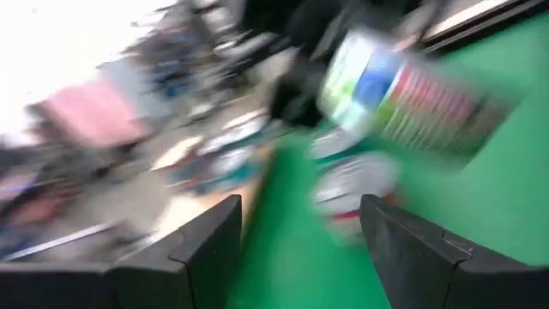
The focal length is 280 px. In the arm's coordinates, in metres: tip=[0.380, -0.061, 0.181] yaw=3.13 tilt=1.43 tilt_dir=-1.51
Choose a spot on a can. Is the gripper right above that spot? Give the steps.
Can: at (403, 94)
Where the gripper would land: below the image
Error right in the image ≈ 0.052 m
Error up in the image ≈ 0.017 m
Image right, in the arm's axes = (cos(yaw), sin(yaw)) = (cos(3.13), sin(3.13)) = (-1.000, 0.012)
Image up, in the arm's axes = (-sin(yaw), cos(yaw)) = (-0.012, -1.000)
Move = error right · image right + error up · image up = 0.052 · (-1.000, 0.012) + 0.017 · (-0.012, -1.000) = (-0.052, -0.016) m
New position = tip + move = (0.380, -0.061) + (-0.052, -0.016) = (0.328, -0.077) m
Distance to move = √((-0.052)² + (-0.016)²) = 0.054 m
Lined up (within 0.02 m)? 0.054 ≥ 0.02, so no
